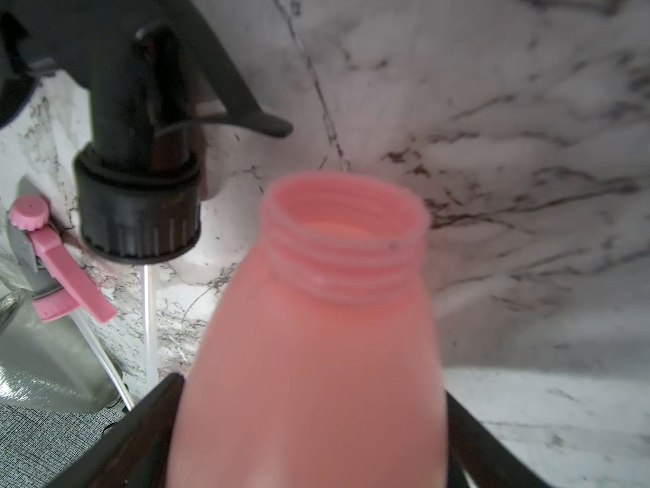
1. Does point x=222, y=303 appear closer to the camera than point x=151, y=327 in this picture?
yes
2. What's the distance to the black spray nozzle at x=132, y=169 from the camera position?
Maybe 6.1 cm.
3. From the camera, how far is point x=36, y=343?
About 23.0 cm from the camera.
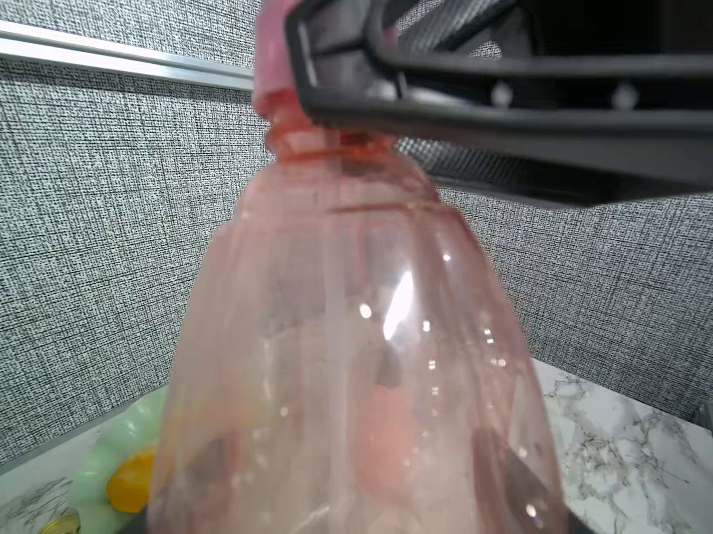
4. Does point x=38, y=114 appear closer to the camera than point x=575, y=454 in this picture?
yes
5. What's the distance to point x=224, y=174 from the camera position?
Maybe 53.3 cm.
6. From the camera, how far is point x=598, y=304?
About 57.0 cm from the camera.
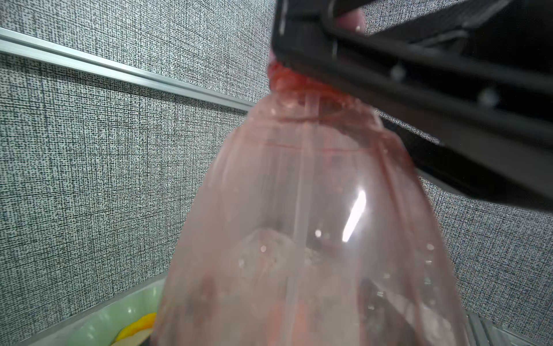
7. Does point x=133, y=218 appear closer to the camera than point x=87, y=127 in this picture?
no
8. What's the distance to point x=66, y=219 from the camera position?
Maybe 36.1 cm.
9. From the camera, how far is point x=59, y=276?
About 36.8 cm from the camera.
